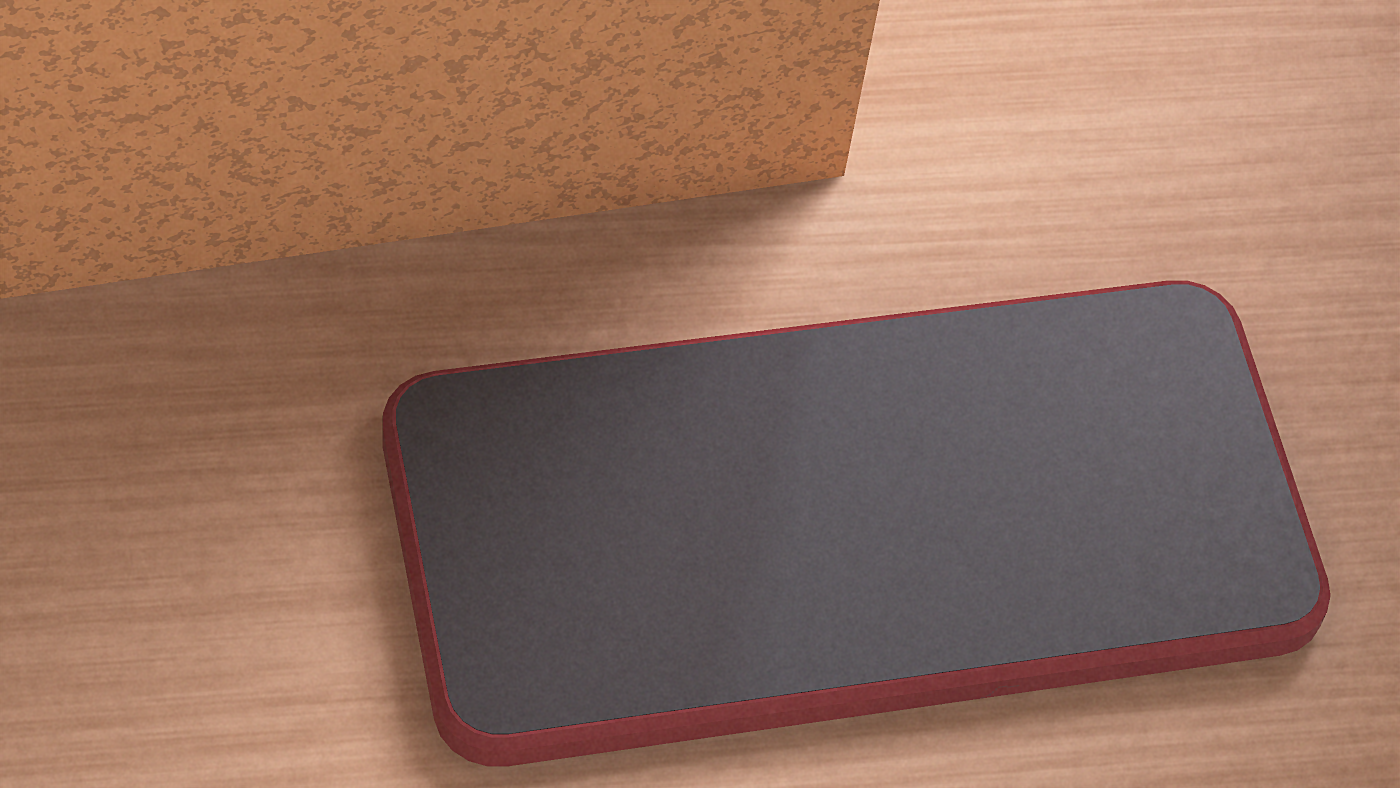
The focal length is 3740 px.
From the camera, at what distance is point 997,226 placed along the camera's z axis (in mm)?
626

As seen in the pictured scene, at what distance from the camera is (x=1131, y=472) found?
591 mm

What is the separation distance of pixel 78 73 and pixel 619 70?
0.086 meters

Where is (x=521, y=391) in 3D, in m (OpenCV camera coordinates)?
(-0.028, 0.000, 0.590)

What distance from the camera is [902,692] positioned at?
568mm

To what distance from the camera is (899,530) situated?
1.908 ft

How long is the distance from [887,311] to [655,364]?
44 millimetres

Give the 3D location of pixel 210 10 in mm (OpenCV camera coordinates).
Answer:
(-72, -57, 552)

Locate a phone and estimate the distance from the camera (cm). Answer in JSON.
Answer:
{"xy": [844, 520], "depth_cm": 58.2}

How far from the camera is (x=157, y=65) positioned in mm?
560

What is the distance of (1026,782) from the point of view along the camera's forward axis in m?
0.569

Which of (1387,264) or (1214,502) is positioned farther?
(1387,264)

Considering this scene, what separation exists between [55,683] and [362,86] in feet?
0.336

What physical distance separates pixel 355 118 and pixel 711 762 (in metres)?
0.114

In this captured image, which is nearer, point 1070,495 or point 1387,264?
point 1070,495

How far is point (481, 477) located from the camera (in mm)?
580

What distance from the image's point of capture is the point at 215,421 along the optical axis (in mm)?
591
